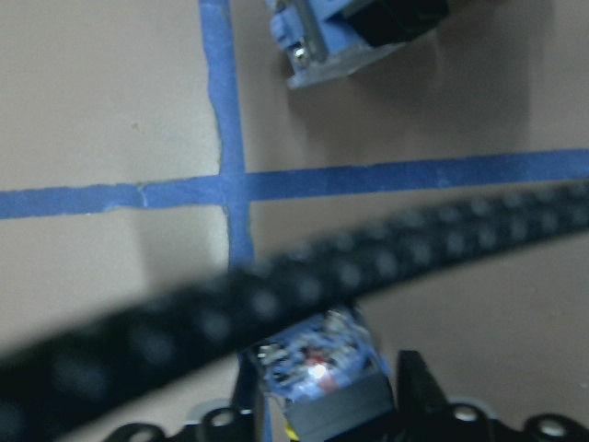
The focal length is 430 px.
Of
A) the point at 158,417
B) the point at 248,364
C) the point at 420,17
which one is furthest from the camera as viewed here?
the point at 158,417

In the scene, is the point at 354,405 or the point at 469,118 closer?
the point at 354,405

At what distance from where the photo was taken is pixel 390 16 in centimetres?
9.9

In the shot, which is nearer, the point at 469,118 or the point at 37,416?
the point at 37,416

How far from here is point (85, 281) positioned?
0.515 ft

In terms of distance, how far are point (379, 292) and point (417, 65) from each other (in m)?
0.078

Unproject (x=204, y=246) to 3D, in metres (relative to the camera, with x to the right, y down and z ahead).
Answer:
(-0.033, 0.008, 0.153)

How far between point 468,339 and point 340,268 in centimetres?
5.8

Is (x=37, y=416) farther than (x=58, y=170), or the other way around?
(x=58, y=170)

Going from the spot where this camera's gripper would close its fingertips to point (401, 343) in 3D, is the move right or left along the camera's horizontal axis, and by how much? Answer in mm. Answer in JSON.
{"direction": "right", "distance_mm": 26}

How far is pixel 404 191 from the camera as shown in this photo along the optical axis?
147 mm

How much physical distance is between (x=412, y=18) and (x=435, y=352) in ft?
0.375

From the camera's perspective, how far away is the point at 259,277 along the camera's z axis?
0.145 metres

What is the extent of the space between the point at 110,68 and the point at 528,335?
174 millimetres

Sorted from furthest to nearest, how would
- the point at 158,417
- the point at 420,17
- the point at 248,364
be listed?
the point at 158,417, the point at 248,364, the point at 420,17

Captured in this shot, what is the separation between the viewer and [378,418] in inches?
4.30

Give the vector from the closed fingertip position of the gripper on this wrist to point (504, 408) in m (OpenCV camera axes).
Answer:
(0.067, 0.013, 0.002)

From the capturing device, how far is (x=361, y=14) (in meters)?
0.098

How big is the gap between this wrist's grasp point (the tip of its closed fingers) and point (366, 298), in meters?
0.034

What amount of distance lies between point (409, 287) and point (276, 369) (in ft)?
0.188

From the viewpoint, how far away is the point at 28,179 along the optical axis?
0.492 feet

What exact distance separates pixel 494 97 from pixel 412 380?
0.310ft

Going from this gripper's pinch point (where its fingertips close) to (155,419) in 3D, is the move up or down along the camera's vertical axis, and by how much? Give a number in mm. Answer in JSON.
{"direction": "down", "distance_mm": 20}

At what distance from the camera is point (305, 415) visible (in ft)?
0.366

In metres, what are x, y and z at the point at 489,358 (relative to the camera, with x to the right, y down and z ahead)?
(0.071, 0.050, 0.158)

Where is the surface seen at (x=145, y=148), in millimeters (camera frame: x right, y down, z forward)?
(-52, -26, 147)

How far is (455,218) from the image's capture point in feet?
0.485
